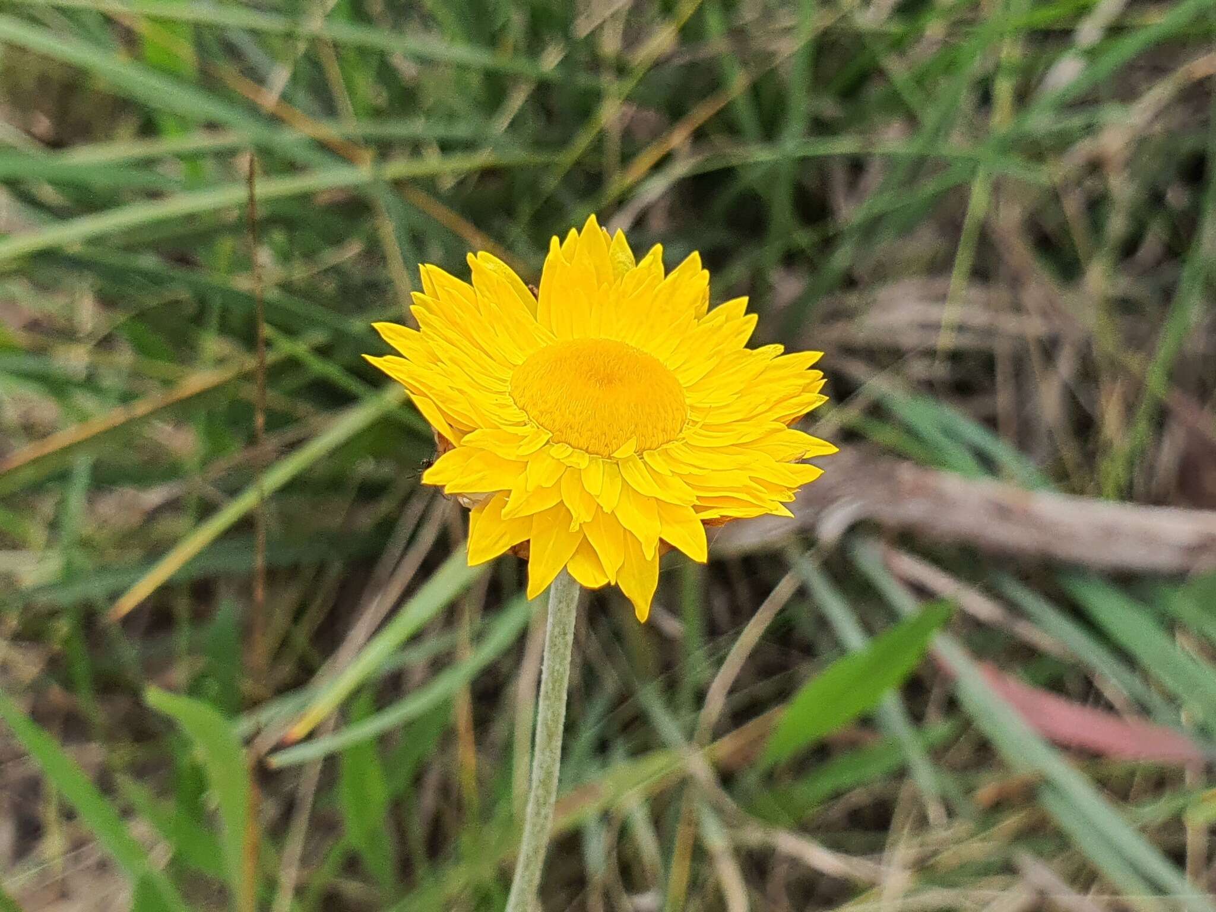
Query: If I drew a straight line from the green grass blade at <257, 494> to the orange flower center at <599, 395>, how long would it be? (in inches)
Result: I'd say 3 in.
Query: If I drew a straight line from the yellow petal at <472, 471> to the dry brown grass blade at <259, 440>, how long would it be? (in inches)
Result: I'd say 2 in.
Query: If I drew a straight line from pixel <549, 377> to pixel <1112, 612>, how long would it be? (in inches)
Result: I'd say 4 in.
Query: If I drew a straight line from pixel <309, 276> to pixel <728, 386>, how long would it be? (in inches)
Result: I'd say 4 in.
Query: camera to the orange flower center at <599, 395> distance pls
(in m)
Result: That's 0.11 m.
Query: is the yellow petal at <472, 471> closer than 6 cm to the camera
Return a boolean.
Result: false
